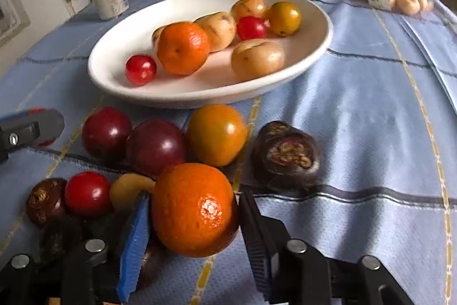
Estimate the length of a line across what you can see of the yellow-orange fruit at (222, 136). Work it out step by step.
Physical span ≈ 3.8 cm
Edges: (187, 125), (245, 144)
Span in pixels = √((245 - 187)² + (144 - 125)²) = 61 px
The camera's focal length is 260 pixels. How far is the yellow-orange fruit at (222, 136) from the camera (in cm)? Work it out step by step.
Depth = focal length · physical span / span in pixels = 260 · 3.8 / 61 = 16.2 cm
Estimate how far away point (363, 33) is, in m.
0.25
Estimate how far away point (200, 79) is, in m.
0.23
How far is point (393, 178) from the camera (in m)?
0.13
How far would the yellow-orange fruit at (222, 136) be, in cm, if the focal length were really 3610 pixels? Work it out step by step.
Depth = focal length · physical span / span in pixels = 3610 · 3.8 / 61 = 224.9 cm
